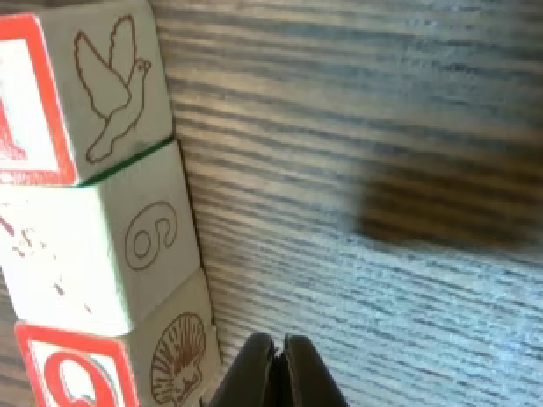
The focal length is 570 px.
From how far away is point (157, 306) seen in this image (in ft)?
0.387

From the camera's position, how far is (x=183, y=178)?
4.89 inches

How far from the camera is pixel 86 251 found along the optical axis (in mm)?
104

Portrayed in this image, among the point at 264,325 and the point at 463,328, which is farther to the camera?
the point at 264,325

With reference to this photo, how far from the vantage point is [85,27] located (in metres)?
0.097

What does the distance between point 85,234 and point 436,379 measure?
76 millimetres

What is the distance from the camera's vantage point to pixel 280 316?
131 mm

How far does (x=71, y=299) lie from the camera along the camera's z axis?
0.111 m

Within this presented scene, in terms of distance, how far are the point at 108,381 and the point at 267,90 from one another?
66 mm

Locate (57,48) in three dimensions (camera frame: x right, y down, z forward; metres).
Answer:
(-0.035, -0.026, 0.092)

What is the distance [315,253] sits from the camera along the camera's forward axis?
0.120 metres

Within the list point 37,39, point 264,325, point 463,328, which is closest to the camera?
point 37,39

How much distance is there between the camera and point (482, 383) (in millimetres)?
116

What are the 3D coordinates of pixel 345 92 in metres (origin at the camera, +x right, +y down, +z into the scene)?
(0.014, -0.021, 0.104)

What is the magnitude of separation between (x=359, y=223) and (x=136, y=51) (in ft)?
0.181

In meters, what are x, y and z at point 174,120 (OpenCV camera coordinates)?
(-0.021, -0.018, 0.122)

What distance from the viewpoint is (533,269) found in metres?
0.102

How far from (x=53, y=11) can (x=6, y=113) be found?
0.020m

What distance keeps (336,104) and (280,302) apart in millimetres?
48

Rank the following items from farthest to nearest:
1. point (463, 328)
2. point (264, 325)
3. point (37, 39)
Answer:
point (264, 325), point (463, 328), point (37, 39)

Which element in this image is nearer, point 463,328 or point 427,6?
point 427,6

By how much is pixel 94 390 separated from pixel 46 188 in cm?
4.4
